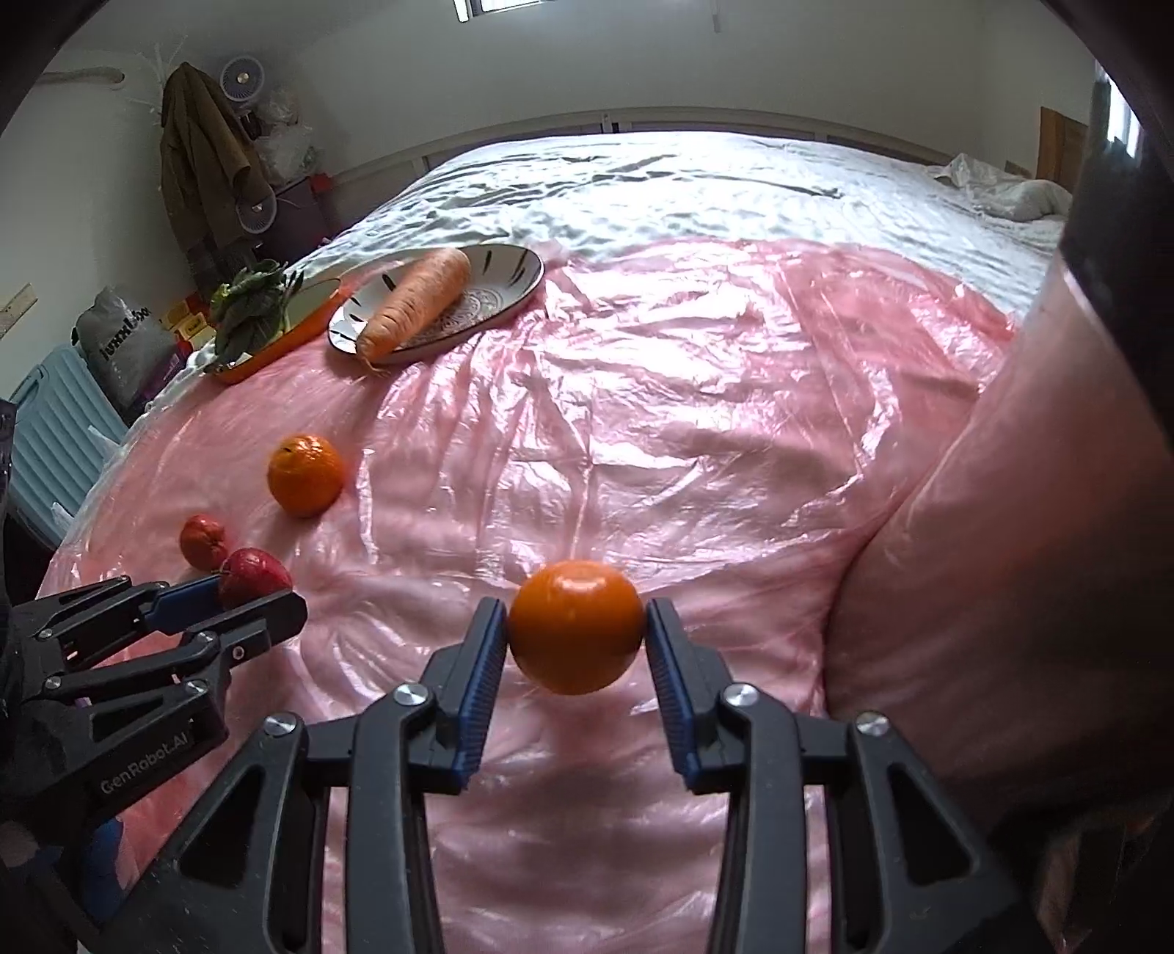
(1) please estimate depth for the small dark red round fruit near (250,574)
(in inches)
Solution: 5.4 inches
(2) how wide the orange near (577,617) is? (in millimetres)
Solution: 34 millimetres
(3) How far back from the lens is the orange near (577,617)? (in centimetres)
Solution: 10.2 centimetres
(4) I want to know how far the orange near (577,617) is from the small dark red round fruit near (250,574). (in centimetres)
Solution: 12.7 centimetres
